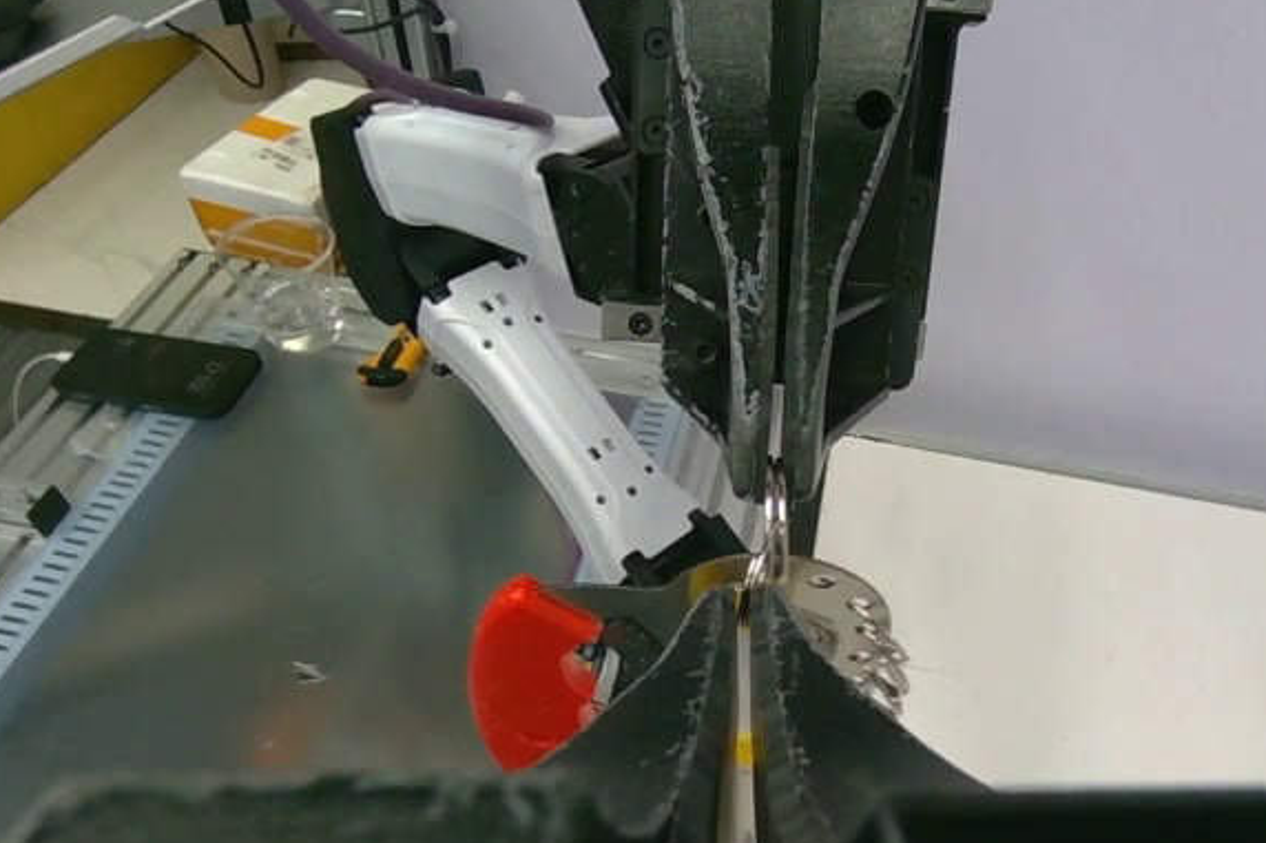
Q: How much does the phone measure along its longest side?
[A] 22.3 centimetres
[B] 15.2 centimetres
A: B
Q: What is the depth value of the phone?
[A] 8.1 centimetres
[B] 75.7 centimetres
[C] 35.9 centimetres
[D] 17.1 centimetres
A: B
